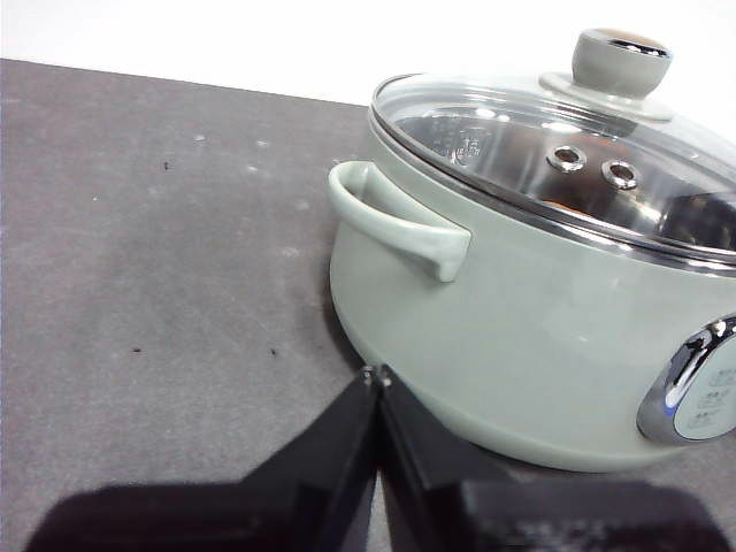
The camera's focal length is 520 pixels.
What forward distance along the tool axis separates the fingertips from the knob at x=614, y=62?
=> about 15.3 centimetres
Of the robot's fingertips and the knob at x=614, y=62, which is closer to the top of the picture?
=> the knob at x=614, y=62
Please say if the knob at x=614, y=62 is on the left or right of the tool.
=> right
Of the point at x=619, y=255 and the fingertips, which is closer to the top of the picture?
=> the point at x=619, y=255
